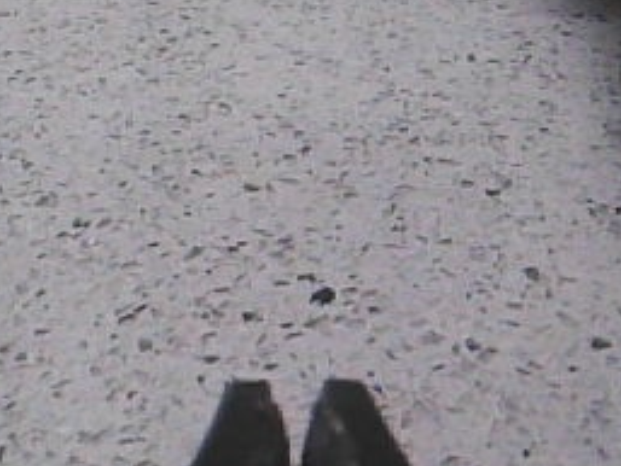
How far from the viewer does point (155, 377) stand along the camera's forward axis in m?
0.18

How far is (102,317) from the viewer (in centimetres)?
19.4

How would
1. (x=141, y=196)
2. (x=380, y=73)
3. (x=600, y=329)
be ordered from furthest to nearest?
1. (x=380, y=73)
2. (x=141, y=196)
3. (x=600, y=329)

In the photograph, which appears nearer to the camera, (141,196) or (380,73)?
(141,196)

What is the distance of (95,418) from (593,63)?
0.442 ft

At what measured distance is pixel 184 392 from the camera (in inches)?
7.16

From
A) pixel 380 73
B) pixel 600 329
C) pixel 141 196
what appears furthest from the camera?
pixel 380 73

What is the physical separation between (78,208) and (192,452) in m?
0.06

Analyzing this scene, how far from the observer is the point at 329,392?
0.365 ft

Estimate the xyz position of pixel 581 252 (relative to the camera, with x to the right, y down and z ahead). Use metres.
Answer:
(0.046, 0.003, 0.206)

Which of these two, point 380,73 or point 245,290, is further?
point 380,73

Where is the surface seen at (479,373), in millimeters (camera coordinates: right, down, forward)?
(26, 21, 185)

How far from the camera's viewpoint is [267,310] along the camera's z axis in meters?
0.20

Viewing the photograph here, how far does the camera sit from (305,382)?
0.599 feet

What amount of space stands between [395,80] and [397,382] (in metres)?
0.09

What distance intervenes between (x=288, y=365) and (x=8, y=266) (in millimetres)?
53

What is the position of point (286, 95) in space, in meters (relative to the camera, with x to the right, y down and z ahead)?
(-0.005, -0.028, 0.244)

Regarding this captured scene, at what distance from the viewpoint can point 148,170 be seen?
0.22 m

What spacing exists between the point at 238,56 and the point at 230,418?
6.41 inches

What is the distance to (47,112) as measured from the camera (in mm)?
239

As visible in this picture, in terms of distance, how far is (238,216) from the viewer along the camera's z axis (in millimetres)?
214
